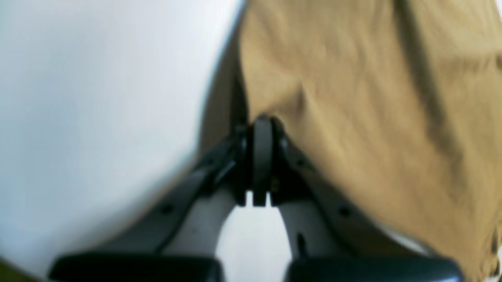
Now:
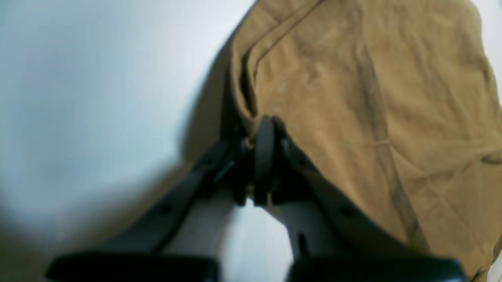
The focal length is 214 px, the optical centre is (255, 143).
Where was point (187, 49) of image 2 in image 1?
out of view
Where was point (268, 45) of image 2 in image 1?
out of view
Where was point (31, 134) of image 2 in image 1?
out of view
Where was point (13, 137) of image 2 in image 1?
out of view
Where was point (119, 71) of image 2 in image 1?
out of view
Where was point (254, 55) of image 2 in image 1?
out of view
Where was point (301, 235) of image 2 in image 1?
on the gripper
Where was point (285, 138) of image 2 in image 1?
on the gripper
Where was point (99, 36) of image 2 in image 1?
out of view
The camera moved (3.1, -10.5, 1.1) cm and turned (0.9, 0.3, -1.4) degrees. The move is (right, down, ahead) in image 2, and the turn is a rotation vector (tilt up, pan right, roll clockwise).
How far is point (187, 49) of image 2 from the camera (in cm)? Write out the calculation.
Match in image 1: out of view, so can't triangulate
Depth by eye: about 11.1 cm
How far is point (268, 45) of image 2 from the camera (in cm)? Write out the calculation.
Match in image 1: out of view, so can't triangulate
Depth by eye: about 12.8 cm
